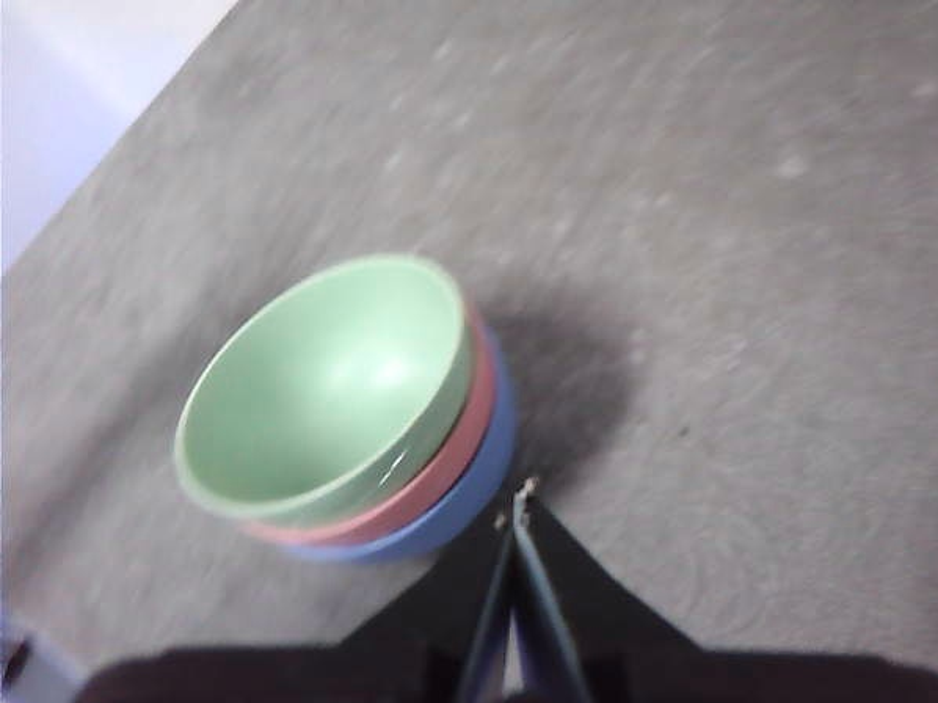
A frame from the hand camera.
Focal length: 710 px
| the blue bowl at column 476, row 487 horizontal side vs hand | Left |
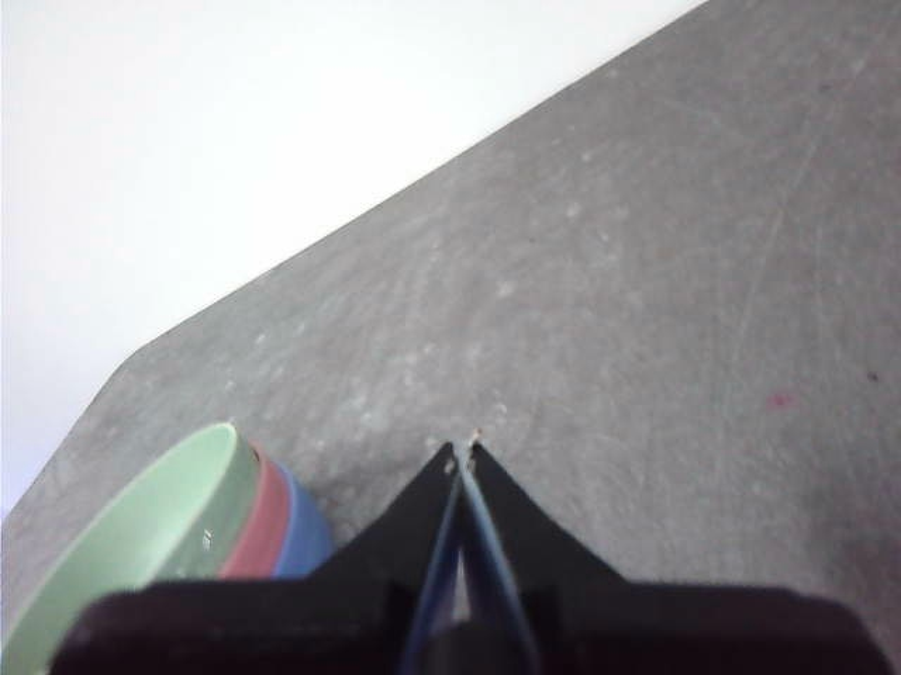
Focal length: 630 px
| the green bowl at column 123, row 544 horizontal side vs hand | Left |
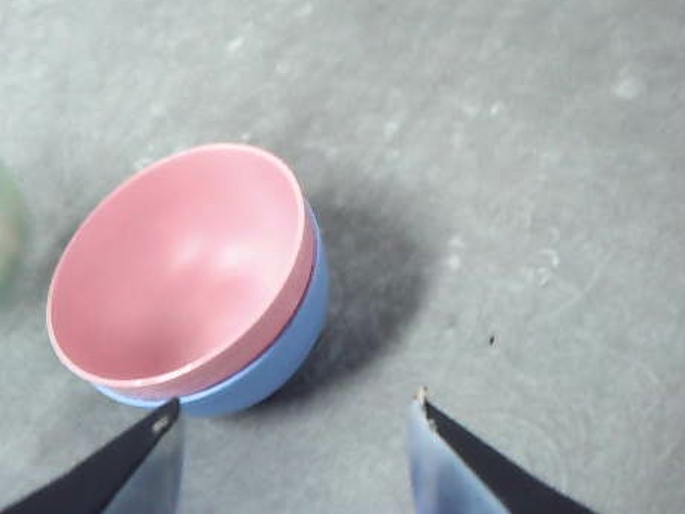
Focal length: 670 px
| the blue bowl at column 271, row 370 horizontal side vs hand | Left |
